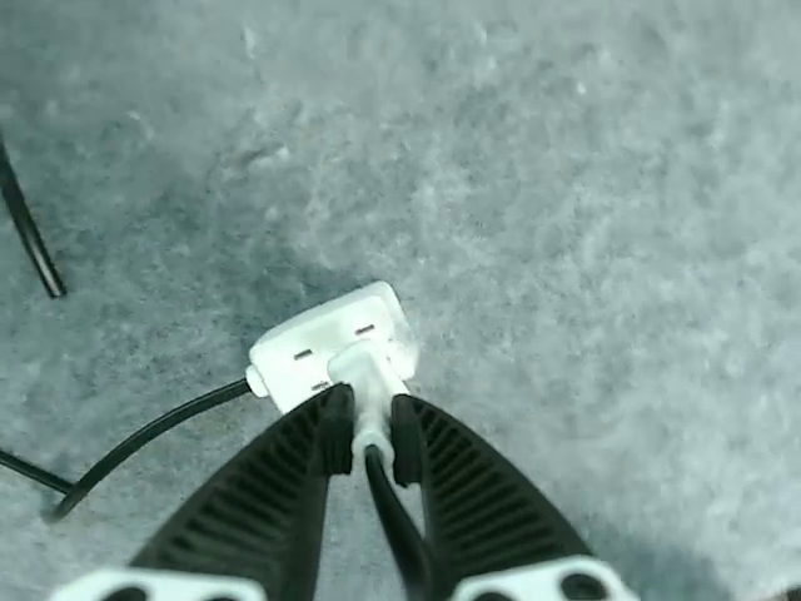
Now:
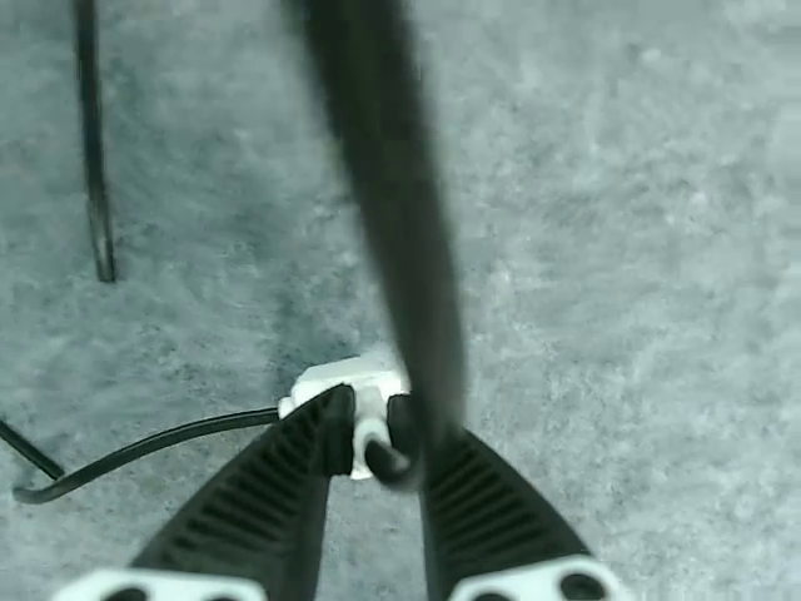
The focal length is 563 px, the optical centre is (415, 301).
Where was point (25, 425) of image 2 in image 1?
[30, 452]
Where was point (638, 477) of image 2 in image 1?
[620, 362]
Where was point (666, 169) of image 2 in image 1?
[564, 36]
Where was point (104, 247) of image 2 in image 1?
[44, 264]
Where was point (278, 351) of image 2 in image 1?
[236, 323]
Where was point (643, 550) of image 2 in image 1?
[644, 433]
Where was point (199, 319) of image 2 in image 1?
[154, 311]
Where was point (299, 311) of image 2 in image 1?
[245, 278]
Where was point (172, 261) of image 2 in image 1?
[111, 260]
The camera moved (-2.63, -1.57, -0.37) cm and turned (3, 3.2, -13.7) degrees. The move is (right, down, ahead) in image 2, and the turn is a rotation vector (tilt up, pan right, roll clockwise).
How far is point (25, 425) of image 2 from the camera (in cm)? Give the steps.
In image 1: (30, 452)
Lens distortion: small
Corrected for the turn = (30, 452) rotated by (-3, -3.2, 13.7) degrees = (-53, 386)
Disparity in x = -53 - 25 = -78 px
Pixels from centre = -53 - 415 = -468 px
Depth = (focal length · move right - pixels from centre · move ahead) / disparity = (563 · (-2.63) - (-468) · (-0.37)) / (-78) = (-1480.69 - 173.16) / (-78) = -1653.85 / (-78) = 21.2 cm
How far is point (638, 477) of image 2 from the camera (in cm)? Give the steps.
In image 1: (620, 362)
Lens distortion: small
Corrected for the turn = (620, 362) rotated by (-3, -3.2, 13.7) degrees = (564, 433)
Disparity in x = 564 - 638 = -74 px
Pixels from centre = 564 - 415 = 149 px
Depth = (focal length · move right - pixels from centre · move ahead) / disparity = (563 · (-2.63) - 149 · (-0.37)) / (-74) = (-1480.69 - (-55.13)) / (-74) = -1425.56 / (-74) = 19.3 cm
